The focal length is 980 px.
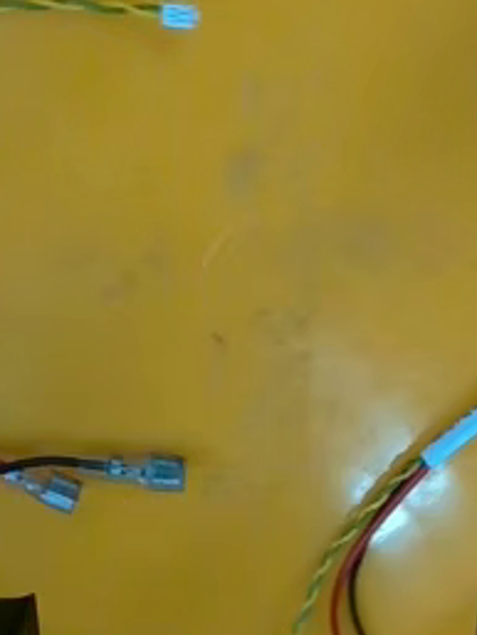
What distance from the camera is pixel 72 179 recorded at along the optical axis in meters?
0.184

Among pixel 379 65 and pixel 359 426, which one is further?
pixel 359 426

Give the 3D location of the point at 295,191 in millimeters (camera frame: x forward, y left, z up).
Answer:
(187, -11, 24)

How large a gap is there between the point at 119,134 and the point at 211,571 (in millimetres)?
108

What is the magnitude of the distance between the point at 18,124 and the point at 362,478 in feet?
0.354

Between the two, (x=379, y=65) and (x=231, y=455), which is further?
(x=231, y=455)

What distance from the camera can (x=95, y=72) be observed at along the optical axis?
0.173 metres

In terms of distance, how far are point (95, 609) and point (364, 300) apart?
0.099 m

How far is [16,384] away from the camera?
0.679 feet

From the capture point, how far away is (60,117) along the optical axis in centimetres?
17.7

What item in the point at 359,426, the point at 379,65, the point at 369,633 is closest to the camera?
the point at 379,65

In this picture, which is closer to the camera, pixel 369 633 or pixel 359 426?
pixel 359 426

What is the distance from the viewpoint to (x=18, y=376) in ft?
0.676

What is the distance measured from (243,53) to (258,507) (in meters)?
0.104

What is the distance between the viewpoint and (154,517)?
0.227 metres

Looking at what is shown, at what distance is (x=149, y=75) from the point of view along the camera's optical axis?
0.173 metres

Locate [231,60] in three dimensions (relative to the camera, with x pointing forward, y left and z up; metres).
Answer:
(0.172, 0.001, 0.046)

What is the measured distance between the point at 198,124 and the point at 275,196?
0.068 ft

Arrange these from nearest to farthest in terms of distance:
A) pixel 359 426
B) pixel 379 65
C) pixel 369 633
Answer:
1. pixel 379 65
2. pixel 359 426
3. pixel 369 633

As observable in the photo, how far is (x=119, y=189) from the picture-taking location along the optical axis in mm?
185

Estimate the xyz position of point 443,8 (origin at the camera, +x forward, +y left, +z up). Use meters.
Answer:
(0.169, -0.037, 0.055)

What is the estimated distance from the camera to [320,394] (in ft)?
0.693

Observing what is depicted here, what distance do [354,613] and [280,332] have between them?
8.0cm
